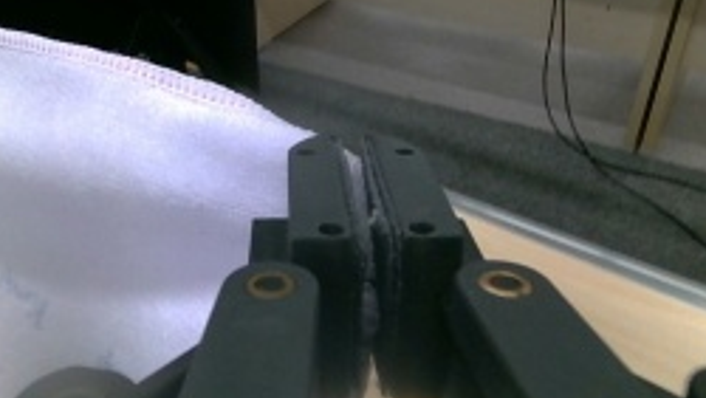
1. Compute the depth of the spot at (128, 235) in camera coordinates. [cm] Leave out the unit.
12.9
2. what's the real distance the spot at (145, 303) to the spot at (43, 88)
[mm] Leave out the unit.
65
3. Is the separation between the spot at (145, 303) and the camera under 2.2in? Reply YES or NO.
NO
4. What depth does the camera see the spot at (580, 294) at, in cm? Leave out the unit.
41.4
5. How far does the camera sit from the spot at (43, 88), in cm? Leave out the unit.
14.9
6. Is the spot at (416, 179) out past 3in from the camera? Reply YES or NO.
YES
